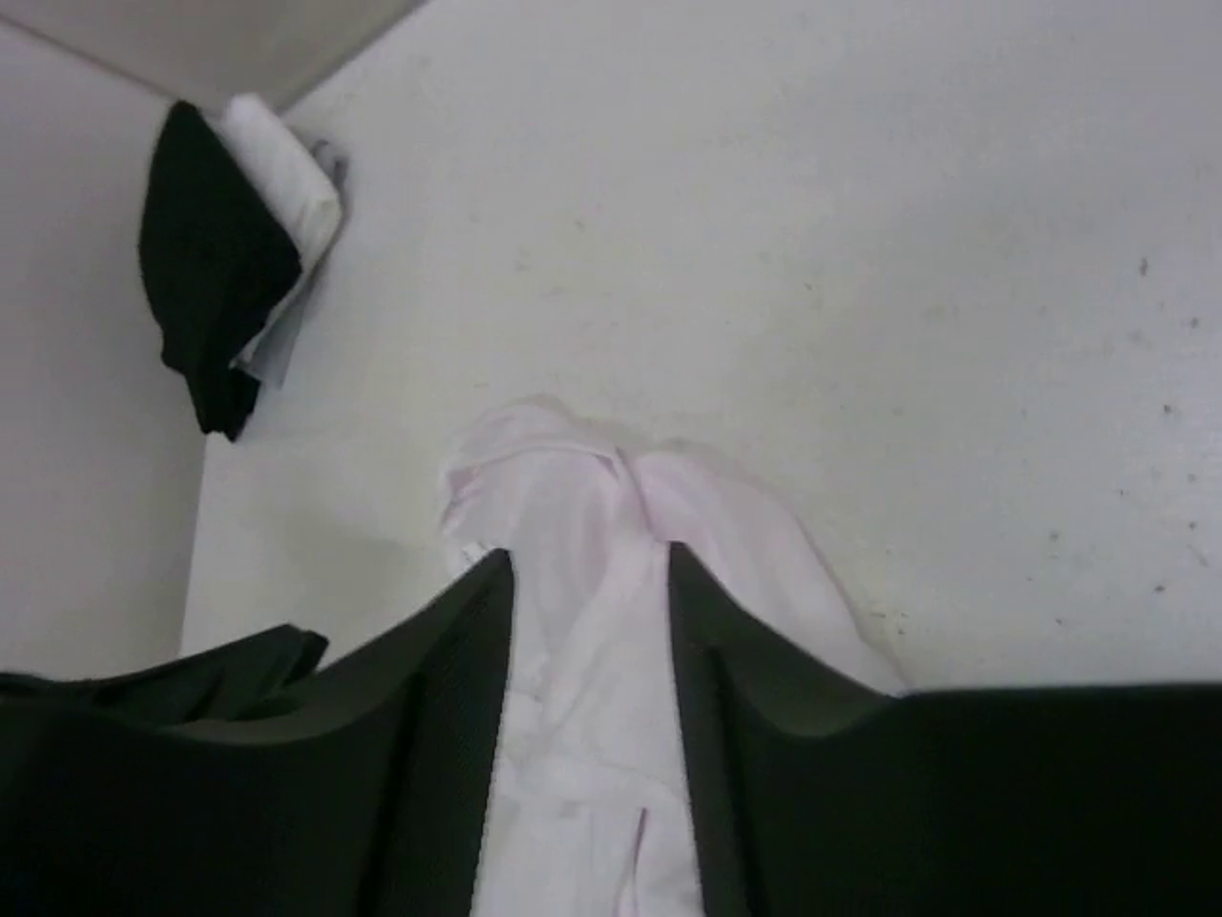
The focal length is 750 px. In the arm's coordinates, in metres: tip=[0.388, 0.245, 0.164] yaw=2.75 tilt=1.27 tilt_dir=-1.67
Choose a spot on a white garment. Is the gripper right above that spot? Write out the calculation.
White garment: pixel (587, 839)
Spot straight below the gripper: (875, 604)
Offset right in the image ≈ -0.135 m
Offset up in the image ≈ -0.084 m
Image right, in the arm's axes = (cos(yaw), sin(yaw)) = (cos(2.75), sin(2.75)) = (-0.924, 0.382)
Image up, in the arm's axes = (-sin(yaw), cos(yaw)) = (-0.382, -0.924)
Move = offset right · image right + offset up · image up = -0.135 · (-0.924, 0.382) + (-0.084) · (-0.382, -0.924) = (0.157, 0.026) m
New position = tip + move = (0.388, 0.245) + (0.157, 0.026) = (0.545, 0.271) m
Length of the move = √(0.157² + 0.026²) = 0.159 m
Lined up (within 0.02 m)? 0.159 ≥ 0.02, so no
